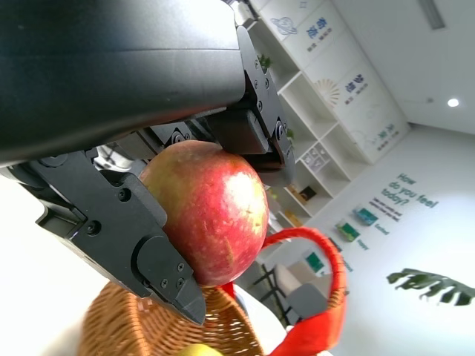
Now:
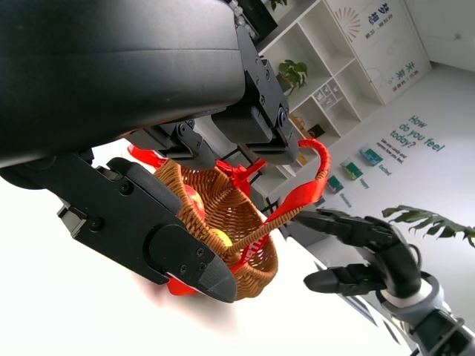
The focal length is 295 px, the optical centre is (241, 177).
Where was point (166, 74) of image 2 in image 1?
on the gripper
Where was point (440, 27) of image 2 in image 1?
[412, 92]
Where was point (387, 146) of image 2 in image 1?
[381, 205]
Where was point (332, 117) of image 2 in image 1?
[322, 178]
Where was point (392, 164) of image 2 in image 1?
[388, 223]
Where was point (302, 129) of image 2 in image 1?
[294, 192]
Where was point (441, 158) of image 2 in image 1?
[436, 214]
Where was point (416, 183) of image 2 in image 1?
[416, 242]
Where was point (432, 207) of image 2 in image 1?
[437, 267]
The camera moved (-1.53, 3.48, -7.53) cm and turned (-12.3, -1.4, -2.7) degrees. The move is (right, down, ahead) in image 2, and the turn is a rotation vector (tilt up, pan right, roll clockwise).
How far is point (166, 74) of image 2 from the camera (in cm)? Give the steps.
In image 1: it moves with the camera, so can't triangulate
Depth ≈ 7.0 cm
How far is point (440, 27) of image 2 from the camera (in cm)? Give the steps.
In image 1: (412, 92)
Lens distortion: small
Corrected for the turn = (412, 92) rotated by (12.3, 1.4, 2.7) degrees = (444, 25)
Shift in x = 444 - 440 = 4 px, too small to triangulate
Depth ≈ 309.2 cm
